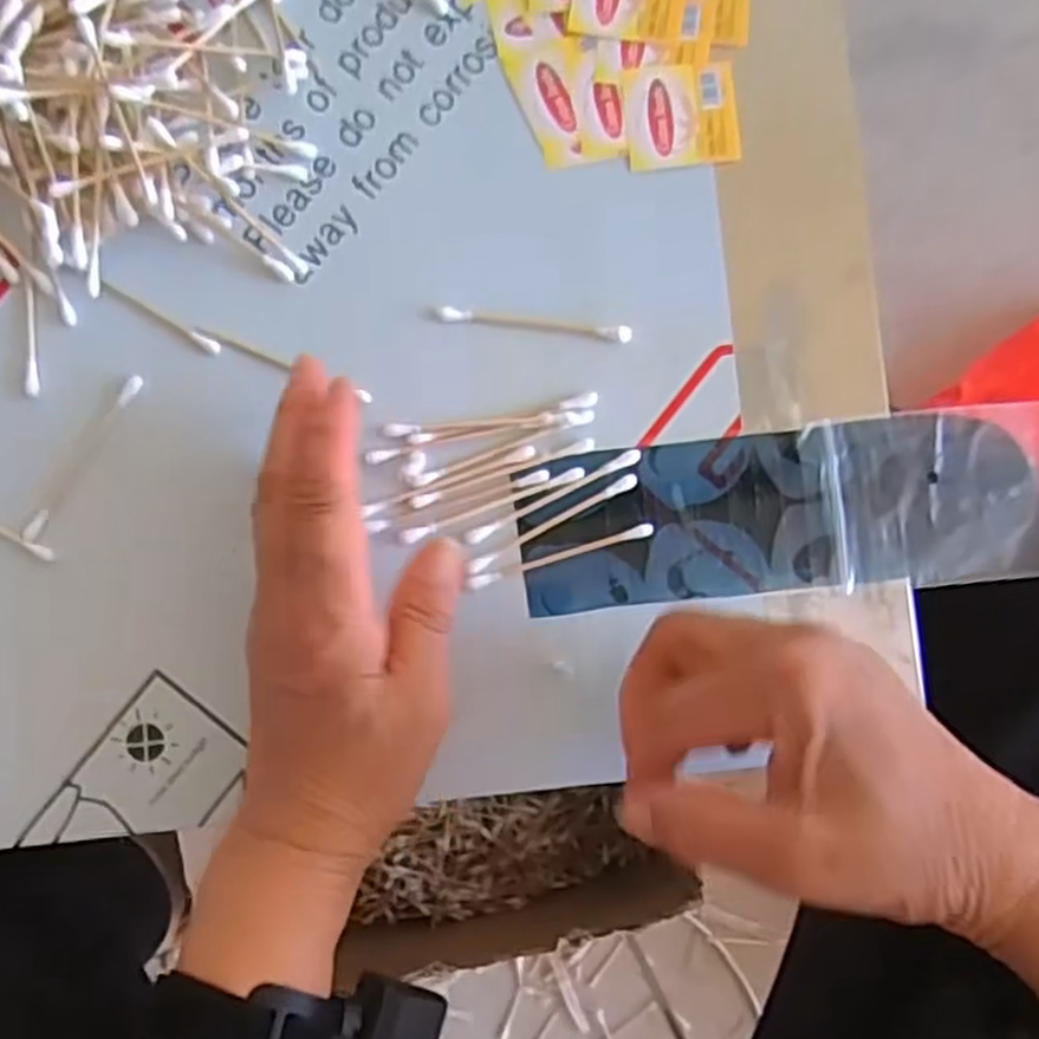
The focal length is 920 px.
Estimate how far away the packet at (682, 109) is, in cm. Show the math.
Endpoints: (623, 114), (738, 114)
Actual size ≈ 4.5 cm
Size in pixels = 738 - 623 = 115 px
Distance from the camera = focal length · actual size / size in pixels = 920 · 4.5 / 115 = 36.0 cm
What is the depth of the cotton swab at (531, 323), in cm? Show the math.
Endpoints: (427, 314), (632, 336)
Actual size ≈ 7.8 cm
Size in pixels = √((632 - 427)² + (336 - 314)²) = 206 px
Distance from the camera = focal length · actual size / size in pixels = 920 · 7.8 / 206 = 34.8 cm
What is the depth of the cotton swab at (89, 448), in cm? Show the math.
Endpoints: (136, 374), (29, 543)
Actual size ≈ 7.5 cm
Size in pixels = √((136 - 29)² + (543 - 374)²) = 200 px
Distance from the camera = focal length · actual size / size in pixels = 920 · 7.5 / 200 = 34.5 cm
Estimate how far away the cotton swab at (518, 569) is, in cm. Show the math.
Endpoints: (466, 576), (651, 534)
Actual size ≈ 7.2 cm
Size in pixels = √((651 - 466)² + (576 - 534)²) = 190 px
Distance from the camera = focal length · actual size / size in pixels = 920 · 7.2 / 190 = 34.9 cm
